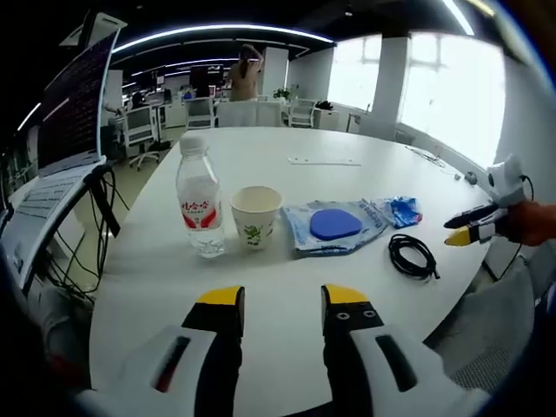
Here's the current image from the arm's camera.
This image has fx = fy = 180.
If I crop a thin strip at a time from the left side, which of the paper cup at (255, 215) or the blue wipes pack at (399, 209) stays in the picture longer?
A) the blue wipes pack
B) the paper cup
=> A
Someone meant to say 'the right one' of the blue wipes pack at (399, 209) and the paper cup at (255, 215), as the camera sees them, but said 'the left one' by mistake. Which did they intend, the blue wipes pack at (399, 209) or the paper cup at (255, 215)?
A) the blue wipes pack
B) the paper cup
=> A
